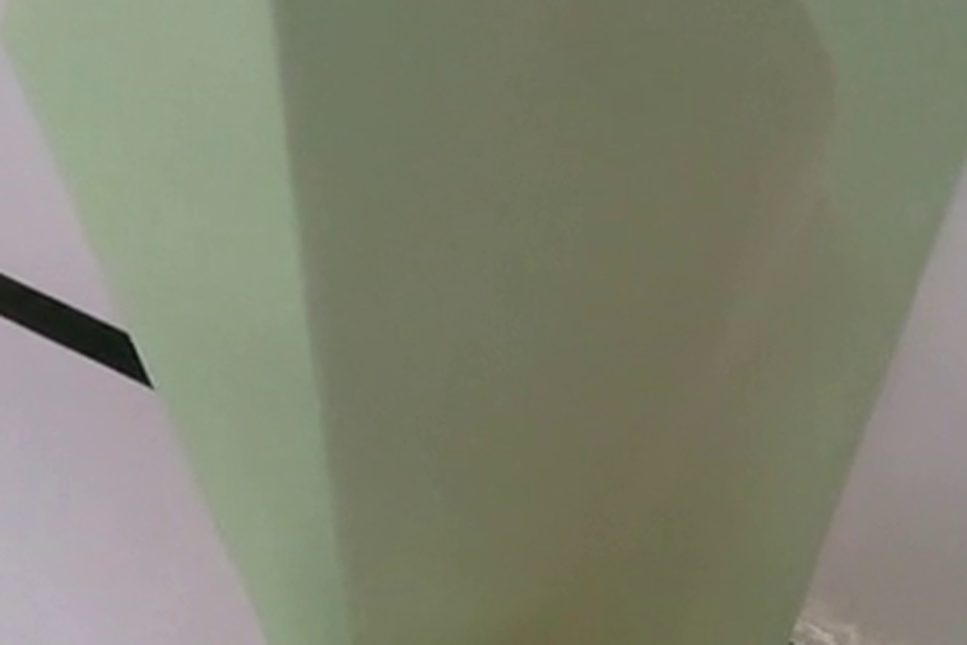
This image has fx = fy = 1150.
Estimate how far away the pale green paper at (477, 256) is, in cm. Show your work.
Physical span ≈ 9.0 cm
Edges: (29, 93), (869, 398)
Span in the image = √((869 - 29)² + (398 - 93)²) = 894 px
Distance from the camera = focal length · physical span / span in the image = 1150 · 9.0 / 894 = 11.6 cm
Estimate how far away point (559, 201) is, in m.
0.109
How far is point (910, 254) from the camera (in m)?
0.105
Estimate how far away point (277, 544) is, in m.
0.112
